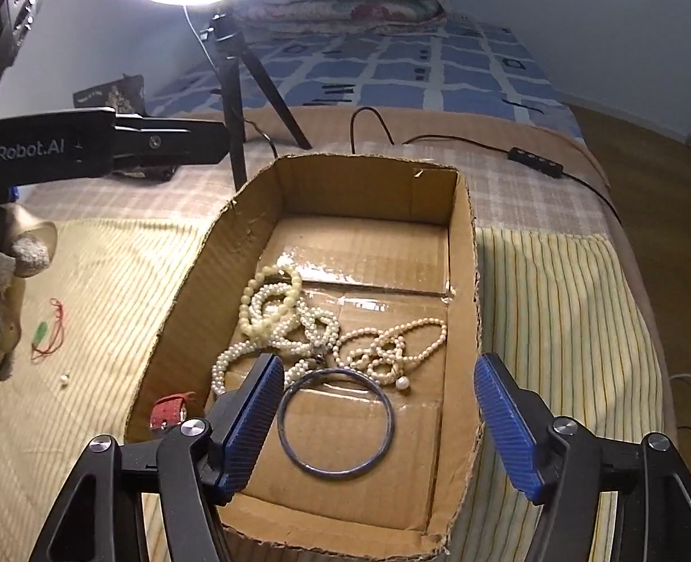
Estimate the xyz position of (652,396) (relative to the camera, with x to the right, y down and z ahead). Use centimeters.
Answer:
(22.4, 9.1, 16.9)

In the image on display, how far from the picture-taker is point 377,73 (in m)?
0.610

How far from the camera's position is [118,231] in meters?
0.345

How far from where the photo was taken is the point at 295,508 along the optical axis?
0.169m

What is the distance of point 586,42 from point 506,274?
151.2 centimetres

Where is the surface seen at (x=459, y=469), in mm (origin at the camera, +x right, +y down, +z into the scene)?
(51, 89, 139)

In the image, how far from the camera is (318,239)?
0.293 meters

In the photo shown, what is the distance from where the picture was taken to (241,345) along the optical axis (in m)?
0.234

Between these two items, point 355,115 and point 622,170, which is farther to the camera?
point 622,170

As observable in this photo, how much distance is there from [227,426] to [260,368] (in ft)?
0.091

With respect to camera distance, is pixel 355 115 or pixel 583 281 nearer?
pixel 583 281

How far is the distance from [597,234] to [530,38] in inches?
53.02

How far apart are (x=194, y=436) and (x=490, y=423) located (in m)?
0.084

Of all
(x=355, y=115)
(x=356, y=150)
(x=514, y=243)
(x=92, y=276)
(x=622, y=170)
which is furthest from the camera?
(x=622, y=170)

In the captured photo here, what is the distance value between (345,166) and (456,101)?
35.5cm

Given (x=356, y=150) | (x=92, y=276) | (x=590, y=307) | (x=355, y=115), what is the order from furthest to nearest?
(x=355, y=115), (x=356, y=150), (x=92, y=276), (x=590, y=307)

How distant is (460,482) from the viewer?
12.7 cm

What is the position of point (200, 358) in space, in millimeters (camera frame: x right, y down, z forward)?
(-97, 52, 212)

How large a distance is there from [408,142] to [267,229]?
213mm

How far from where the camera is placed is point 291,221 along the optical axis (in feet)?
1.018

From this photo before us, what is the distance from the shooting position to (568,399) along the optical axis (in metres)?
0.187

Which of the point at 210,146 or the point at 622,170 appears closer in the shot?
the point at 210,146

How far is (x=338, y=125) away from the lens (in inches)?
17.16
